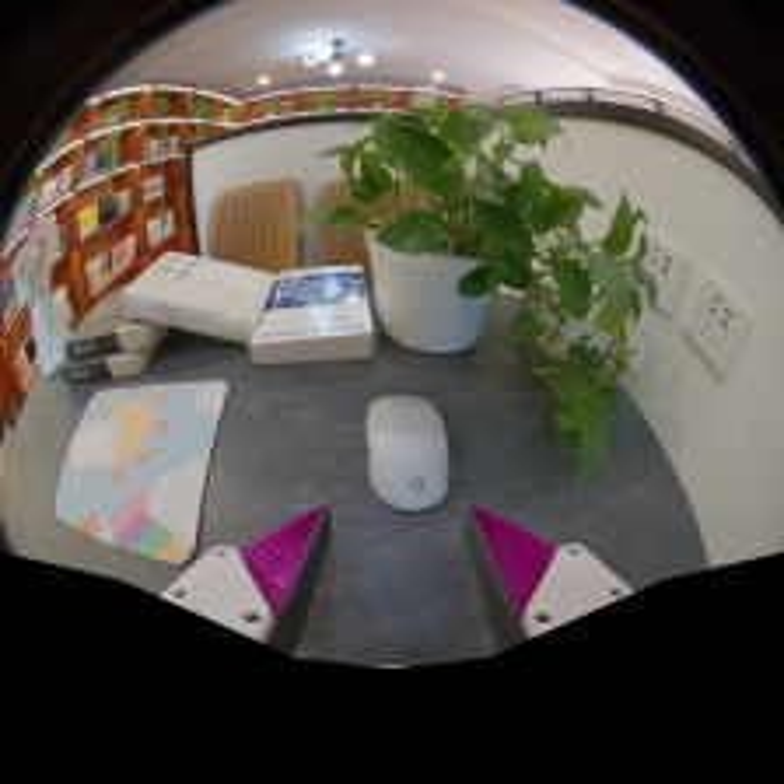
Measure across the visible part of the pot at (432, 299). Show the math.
True span ≈ 12.4 cm
Edge pixels: (376, 286), (484, 315)
Apparent span = sqrt((484 - 376)^2 + (315 - 286)^2) = 112 px
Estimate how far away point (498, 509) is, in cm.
22.1
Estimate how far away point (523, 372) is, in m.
0.347
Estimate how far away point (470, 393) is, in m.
0.314
